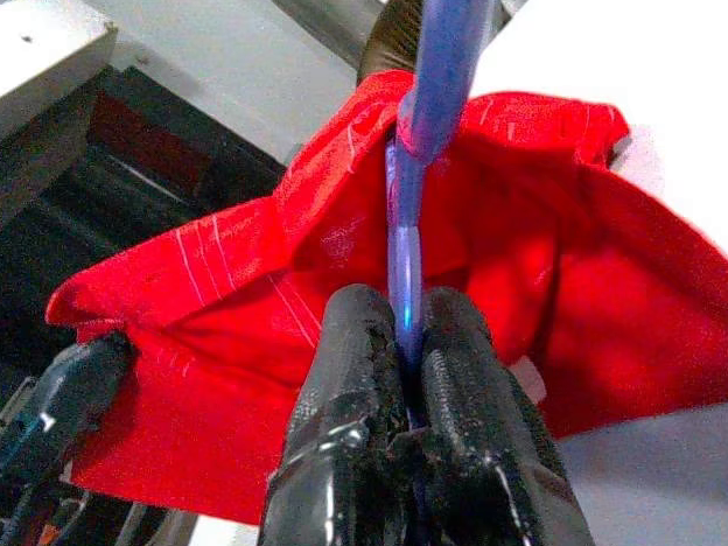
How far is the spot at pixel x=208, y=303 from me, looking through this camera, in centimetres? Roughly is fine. 20 centimetres
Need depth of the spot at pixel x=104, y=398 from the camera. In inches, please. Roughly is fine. 8 inches
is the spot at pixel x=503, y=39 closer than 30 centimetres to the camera nope
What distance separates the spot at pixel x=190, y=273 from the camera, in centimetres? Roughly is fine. 20 centimetres
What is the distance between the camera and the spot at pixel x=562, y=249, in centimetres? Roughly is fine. 21 centimetres
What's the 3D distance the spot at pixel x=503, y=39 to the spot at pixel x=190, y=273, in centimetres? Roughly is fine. 51 centimetres
